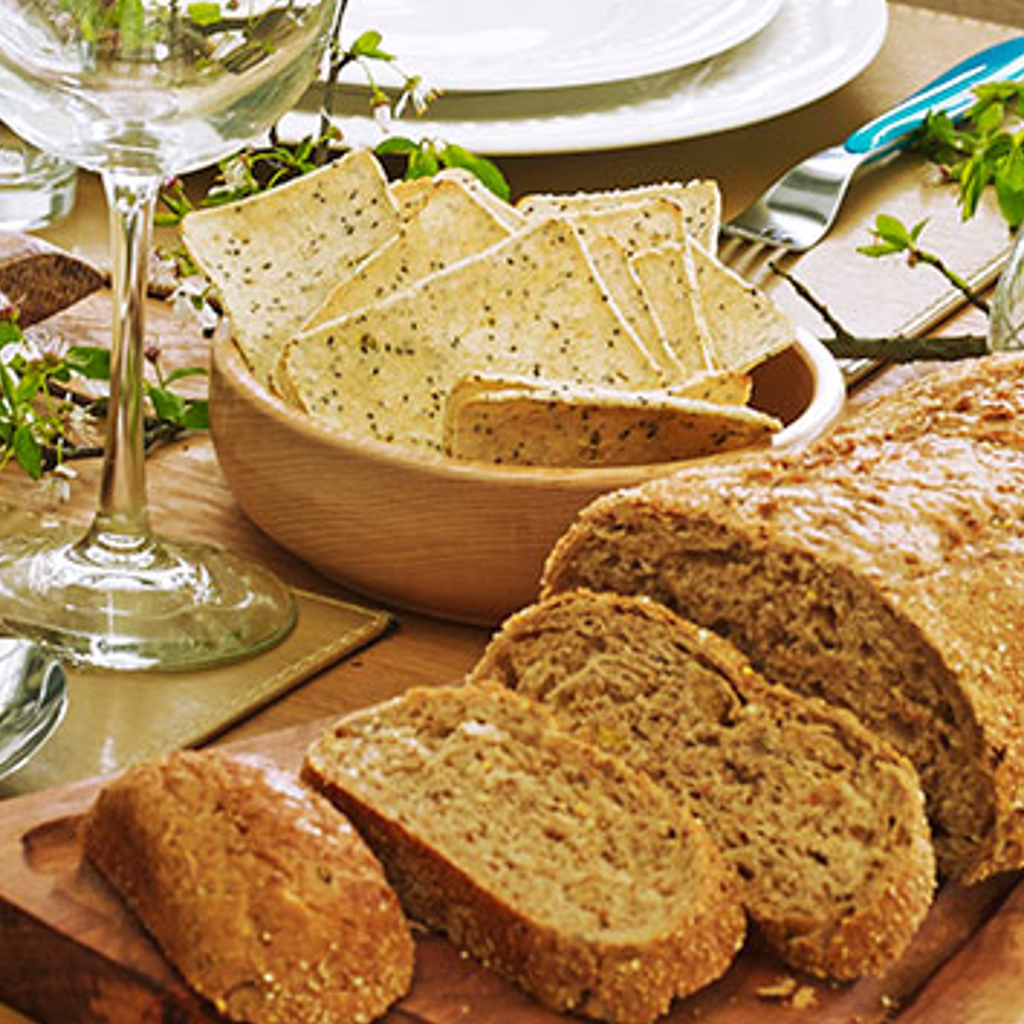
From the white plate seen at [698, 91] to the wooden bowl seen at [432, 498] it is 33.4cm.
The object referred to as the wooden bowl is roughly 14.3cm long.
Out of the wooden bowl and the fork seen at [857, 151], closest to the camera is the wooden bowl.
